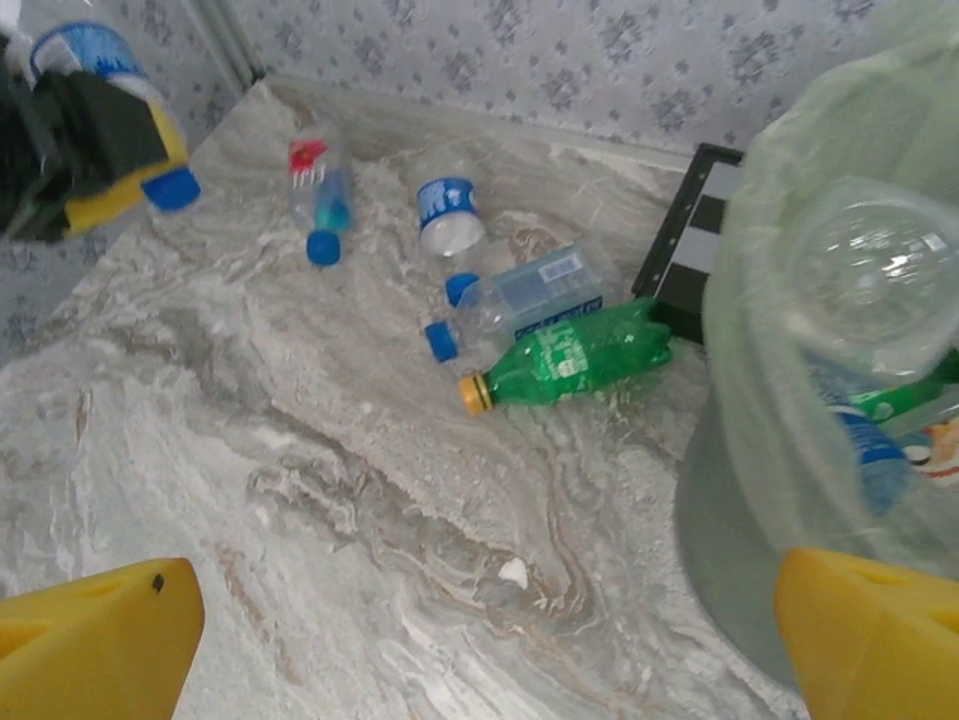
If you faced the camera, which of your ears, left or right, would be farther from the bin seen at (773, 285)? Right.
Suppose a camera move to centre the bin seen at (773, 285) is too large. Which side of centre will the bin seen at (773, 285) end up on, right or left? Left.
